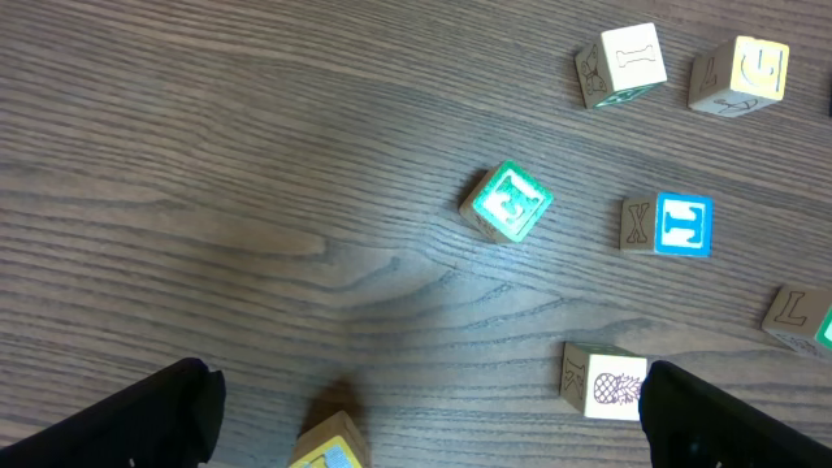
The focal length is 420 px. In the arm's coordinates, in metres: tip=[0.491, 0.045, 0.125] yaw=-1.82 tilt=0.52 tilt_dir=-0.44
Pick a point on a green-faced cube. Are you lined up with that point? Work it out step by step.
Green-faced cube: pixel (507, 203)
Going straight down, the gripper lands at: (388, 312)
Gap right in the picture ≈ 0.054 m
Gap up in the picture ≈ 0.055 m
Picture right, in the arm's axes = (cos(yaw), sin(yaw)) = (cos(-1.82), sin(-1.82)) = (-0.247, -0.969)
Picture up, in the arm's axes = (-sin(yaw), cos(yaw)) = (0.969, -0.247)
Move = gap right × picture right + gap up × picture up = 0.054 × (-0.247, -0.969) + 0.055 × (0.969, -0.247) = (0.040, -0.066) m
Goal = tip + move = (0.491, 0.045) + (0.040, -0.066) = (0.531, -0.021) m
Length of the move = √(0.040² + (-0.066)²) = 0.077 m
Lined up (within 0.02 m)? 0.077 ≥ 0.02, so no
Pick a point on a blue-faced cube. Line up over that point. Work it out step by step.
Blue-faced cube: pixel (666, 219)
Going straight down, the gripper lands at: (388, 312)
Gap right in the picture ≈ 0.136 m
Gap up in the picture ≈ 0.049 m
Picture right, in the arm's axes = (cos(yaw), sin(yaw)) = (cos(-1.82), sin(-1.82)) = (-0.247, -0.969)
Picture up, in the arm's axes = (-sin(yaw), cos(yaw)) = (0.969, -0.247)
Move = gap right × picture right + gap up × picture up = 0.136 × (-0.247, -0.969) + 0.049 × (0.969, -0.247) = (0.014, -0.144) m
Goal = tip + move = (0.491, 0.045) + (0.014, -0.144) = (0.505, -0.099) m
Length of the move = √(0.014² + (-0.144)²) = 0.145 m
Lined up to begin with (within 0.02 m)? 0.145 ≥ 0.02, so no
